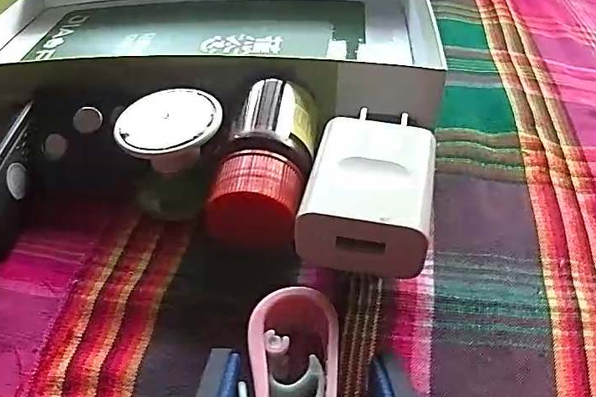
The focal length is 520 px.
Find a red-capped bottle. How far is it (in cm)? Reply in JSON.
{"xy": [257, 175], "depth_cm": 14.0}
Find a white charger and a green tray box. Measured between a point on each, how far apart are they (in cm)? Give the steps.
White charger: at (370, 194), depth ≈ 12.6 cm
Green tray box: at (169, 72), depth ≈ 17.3 cm
Difference in the image plane ≈ 8.0 cm
Depth difference = 17.3 - 12.6 = 4.7 cm
Straight-line distance = √(difference in the image plane² + depth difference²) = √(8.0² + 4.7²) = 9.3 cm
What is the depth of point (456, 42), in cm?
25.1
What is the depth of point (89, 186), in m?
0.171
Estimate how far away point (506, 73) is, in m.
0.230
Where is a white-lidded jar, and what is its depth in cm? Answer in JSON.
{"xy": [169, 126], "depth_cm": 15.0}
